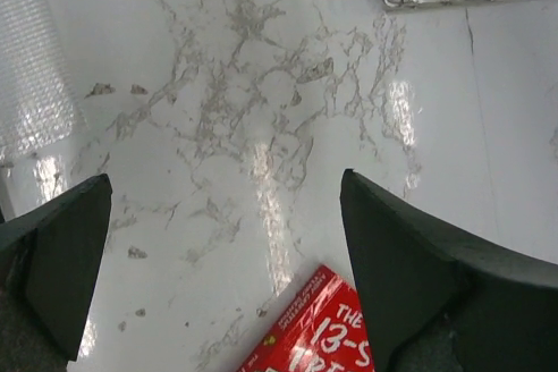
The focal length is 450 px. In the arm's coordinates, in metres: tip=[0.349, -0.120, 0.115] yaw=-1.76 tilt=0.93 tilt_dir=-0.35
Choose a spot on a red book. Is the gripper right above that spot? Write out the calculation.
Red book: at (314, 355)
Where the gripper would land: (186, 169)
Error right in the image ≈ 0.072 m
Error up in the image ≈ -0.107 m
Image right, in the arm's axes = (cos(yaw), sin(yaw)) = (cos(-1.76), sin(-1.76)) = (-0.188, -0.982)
Image up, in the arm's axes = (-sin(yaw), cos(yaw)) = (0.982, -0.188)
Move = error right × image right + error up × image up = 0.072 × (-0.188, -0.982) + (-0.107) × (0.982, -0.188) = (-0.119, -0.051) m
New position = tip + move = (0.349, -0.120) + (-0.119, -0.051) = (0.230, -0.171) m
Distance to move = √((-0.119)² + (-0.051)²) = 0.129 m
Lined up (within 0.02 m)? 0.129 ≥ 0.02, so no
